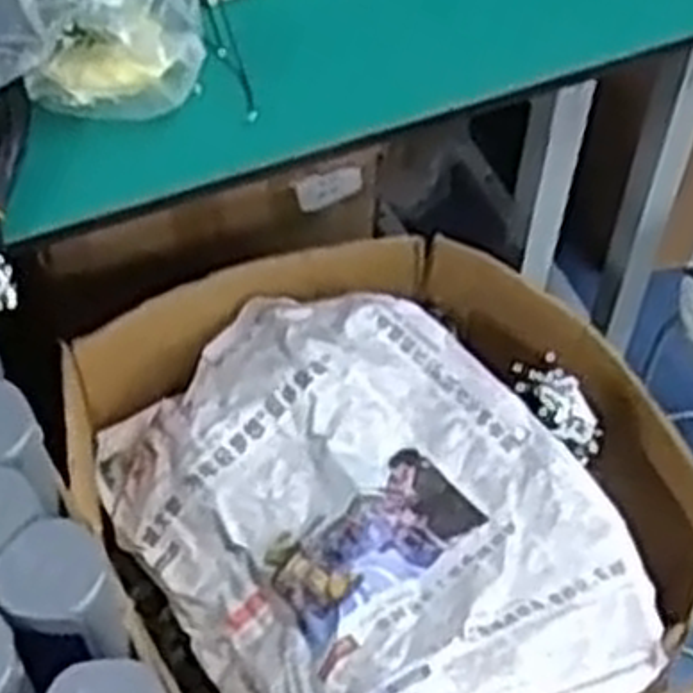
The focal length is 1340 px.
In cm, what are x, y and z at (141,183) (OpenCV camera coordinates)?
(-15.5, -12.3, 101.6)

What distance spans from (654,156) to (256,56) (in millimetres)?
514

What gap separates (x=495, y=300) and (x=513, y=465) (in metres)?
0.26

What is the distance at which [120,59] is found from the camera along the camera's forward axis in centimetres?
105.3

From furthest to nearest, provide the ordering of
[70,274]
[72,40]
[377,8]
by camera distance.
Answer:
[70,274] > [377,8] > [72,40]

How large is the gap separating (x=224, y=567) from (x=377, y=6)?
1.638ft

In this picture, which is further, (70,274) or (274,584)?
(70,274)

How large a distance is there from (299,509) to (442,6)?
449mm

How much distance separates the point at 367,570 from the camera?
1077mm

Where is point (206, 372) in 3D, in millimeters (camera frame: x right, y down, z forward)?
(-134, 25, 1271)

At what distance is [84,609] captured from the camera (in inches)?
36.87

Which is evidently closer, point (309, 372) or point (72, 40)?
point (72, 40)

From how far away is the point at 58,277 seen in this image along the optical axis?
53.05 inches

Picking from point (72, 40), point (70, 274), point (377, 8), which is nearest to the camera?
point (72, 40)

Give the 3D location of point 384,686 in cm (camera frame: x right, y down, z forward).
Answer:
(2.7, 24.5, 95.0)

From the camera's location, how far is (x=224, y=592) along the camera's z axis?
3.796 ft

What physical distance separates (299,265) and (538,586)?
429 mm

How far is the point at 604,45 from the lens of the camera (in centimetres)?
113.6

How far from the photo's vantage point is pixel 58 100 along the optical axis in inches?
41.04

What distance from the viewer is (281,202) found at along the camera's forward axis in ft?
4.61

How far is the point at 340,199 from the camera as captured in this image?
4.705 feet

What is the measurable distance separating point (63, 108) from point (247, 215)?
38.3 cm
